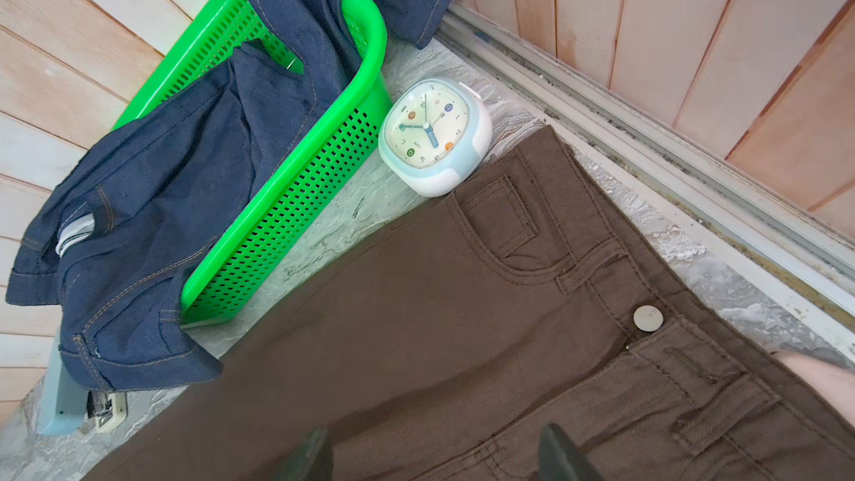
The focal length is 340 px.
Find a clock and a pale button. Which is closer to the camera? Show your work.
Clock: pixel (437, 128), depth ≈ 31.0 cm
Pale button: pixel (649, 318), depth ≈ 22.5 cm
Comparison: 22.5 < 31.0
Answer: pale button
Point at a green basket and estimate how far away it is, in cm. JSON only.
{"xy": [339, 144], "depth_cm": 31.0}
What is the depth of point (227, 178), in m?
0.39
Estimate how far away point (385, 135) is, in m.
0.32
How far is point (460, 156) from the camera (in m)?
0.29
